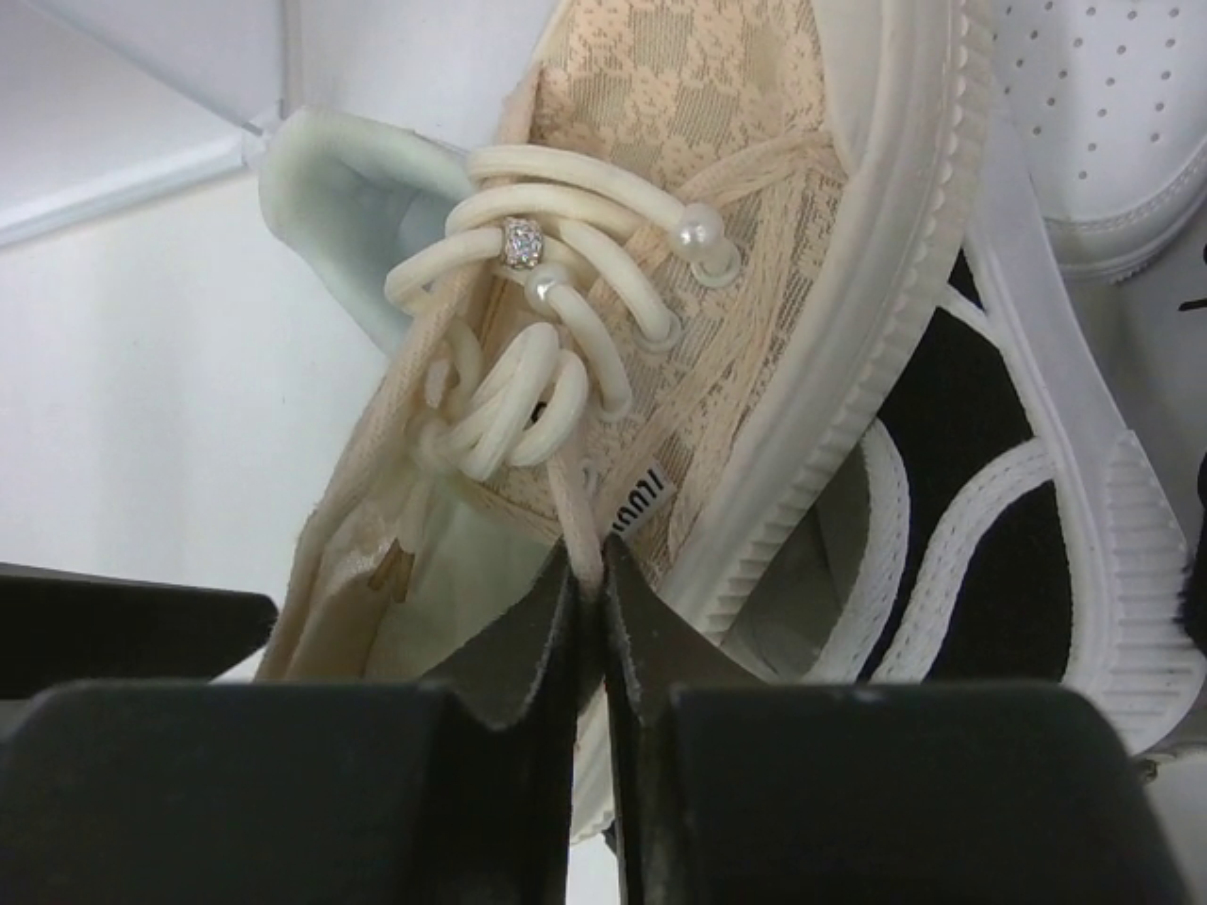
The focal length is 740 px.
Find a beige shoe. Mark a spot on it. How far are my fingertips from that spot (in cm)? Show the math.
Where the fingertips would meet: at (590, 556), depth ≈ 14.9 cm
Beige shoe: at (672, 306), depth ≈ 13.7 cm
Ahead = object depth − fingertip depth = 13.7 − 14.9 = -1.2 cm
Right of the fingertips ≈ 1.5 cm
Down from the fingertips ≈ -4.8 cm
Total distance = √(ahead² + right² + down²) = √((-1.2)² + 1.5² + (-4.8)²) = 5.2 cm
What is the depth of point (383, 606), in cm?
14.9
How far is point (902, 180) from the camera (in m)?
0.127
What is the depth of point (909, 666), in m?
0.132
